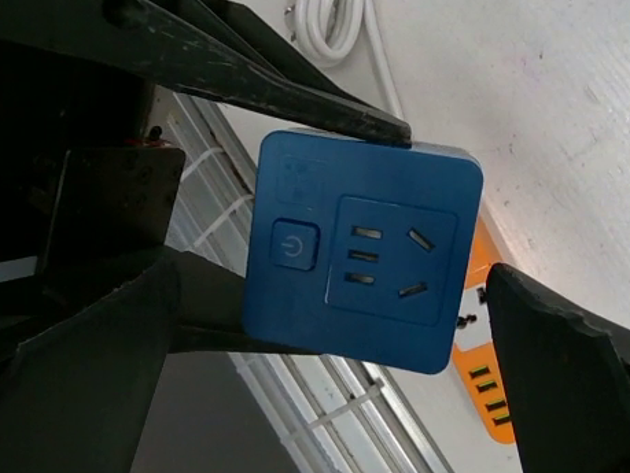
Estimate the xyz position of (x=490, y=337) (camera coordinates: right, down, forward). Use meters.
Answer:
(0.104, 0.060, 0.314)

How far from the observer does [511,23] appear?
0.307 meters

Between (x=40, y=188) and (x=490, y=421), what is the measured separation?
0.276 m

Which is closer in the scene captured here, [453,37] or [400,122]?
[400,122]

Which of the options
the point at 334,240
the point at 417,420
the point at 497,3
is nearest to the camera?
the point at 334,240

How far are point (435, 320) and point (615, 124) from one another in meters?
0.220

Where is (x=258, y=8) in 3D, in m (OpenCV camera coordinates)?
(-0.040, -0.164, 0.384)

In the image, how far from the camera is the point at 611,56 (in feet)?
0.937

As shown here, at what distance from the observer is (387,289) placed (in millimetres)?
144

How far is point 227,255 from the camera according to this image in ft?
1.425

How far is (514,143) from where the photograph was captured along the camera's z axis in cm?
31.8

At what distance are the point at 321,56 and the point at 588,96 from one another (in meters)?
0.159

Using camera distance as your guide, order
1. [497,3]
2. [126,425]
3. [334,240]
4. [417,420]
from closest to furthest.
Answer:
[126,425]
[334,240]
[497,3]
[417,420]

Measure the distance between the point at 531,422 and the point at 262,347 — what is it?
0.269ft

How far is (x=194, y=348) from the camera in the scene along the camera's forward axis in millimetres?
163

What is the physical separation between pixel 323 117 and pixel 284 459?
1.197 ft

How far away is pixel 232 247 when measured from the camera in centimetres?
43.0

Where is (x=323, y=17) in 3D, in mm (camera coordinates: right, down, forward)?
(5, -133, 320)

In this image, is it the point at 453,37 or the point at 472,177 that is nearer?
the point at 472,177

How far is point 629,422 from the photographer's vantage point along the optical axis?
0.238 ft

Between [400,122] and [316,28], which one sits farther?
[316,28]

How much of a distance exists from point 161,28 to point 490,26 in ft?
0.808

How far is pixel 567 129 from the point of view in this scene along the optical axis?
11.92 inches
